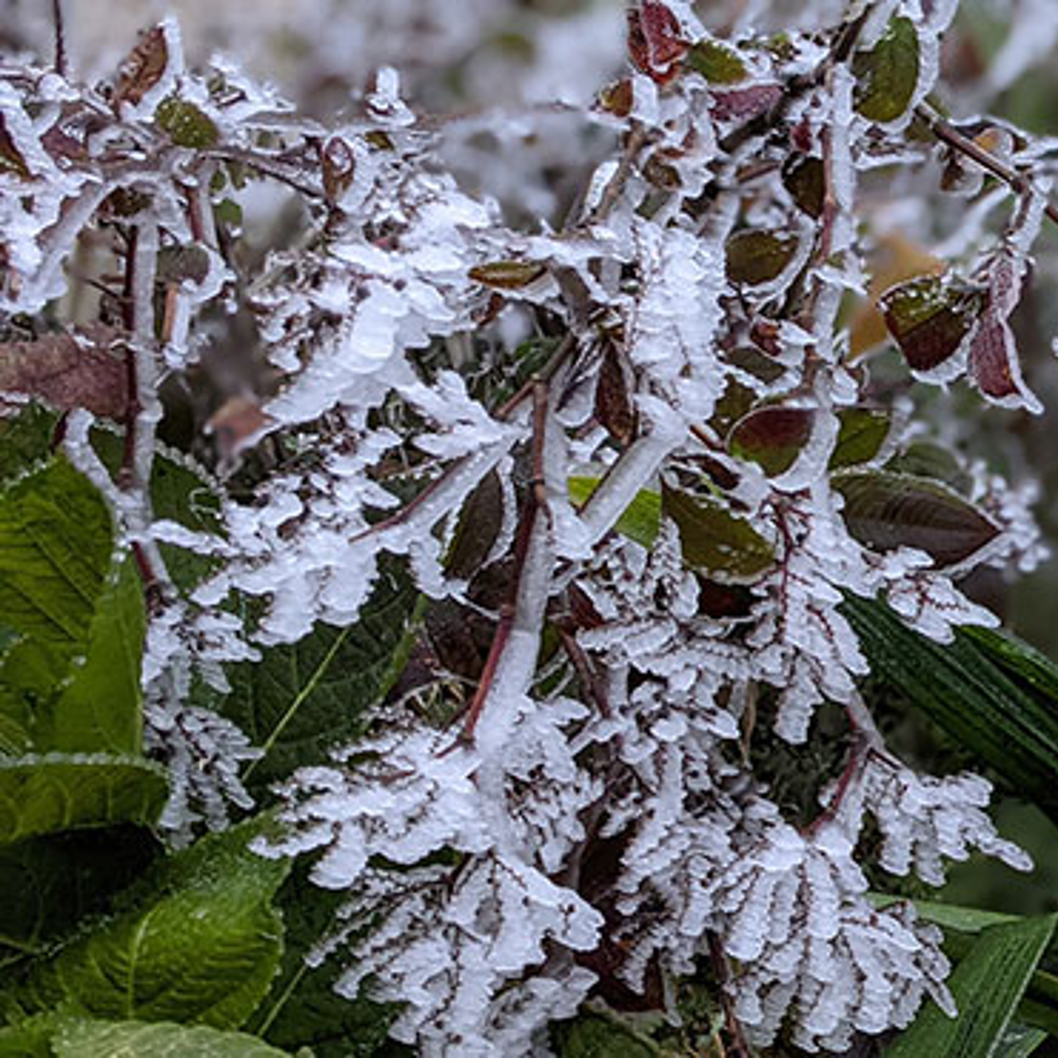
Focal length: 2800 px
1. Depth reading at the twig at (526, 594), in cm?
63.1 cm
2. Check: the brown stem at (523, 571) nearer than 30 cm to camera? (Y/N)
N
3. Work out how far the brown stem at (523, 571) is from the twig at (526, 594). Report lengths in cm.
0.5 cm
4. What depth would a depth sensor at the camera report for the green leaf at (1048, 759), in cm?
76.4 cm
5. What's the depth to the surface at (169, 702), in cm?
69.4 cm
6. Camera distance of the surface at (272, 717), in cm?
72.1 cm
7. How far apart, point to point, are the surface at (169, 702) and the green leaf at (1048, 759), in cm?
23.2 cm
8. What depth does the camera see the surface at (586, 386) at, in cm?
65.4 cm
